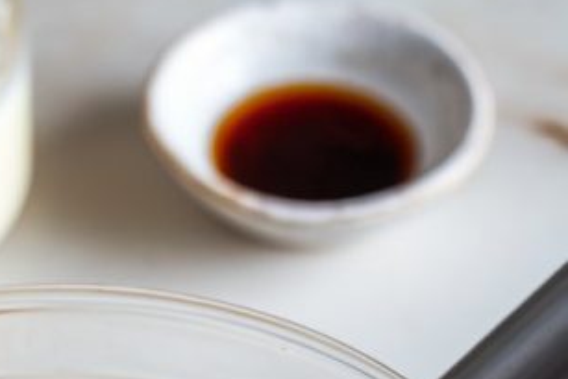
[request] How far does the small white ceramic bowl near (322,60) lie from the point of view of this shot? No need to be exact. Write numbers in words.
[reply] Eighty-three centimetres
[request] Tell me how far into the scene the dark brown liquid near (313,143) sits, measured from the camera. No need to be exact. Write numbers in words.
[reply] Eighty-two centimetres
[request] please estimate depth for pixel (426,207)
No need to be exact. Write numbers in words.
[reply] Eighty centimetres
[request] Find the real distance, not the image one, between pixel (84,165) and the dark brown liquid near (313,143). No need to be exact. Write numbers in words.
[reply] Five centimetres
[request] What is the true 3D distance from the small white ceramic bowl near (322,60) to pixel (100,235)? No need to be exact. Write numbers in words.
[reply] Seven centimetres
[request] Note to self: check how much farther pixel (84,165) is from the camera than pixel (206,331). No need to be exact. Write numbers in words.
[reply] Fourteen centimetres
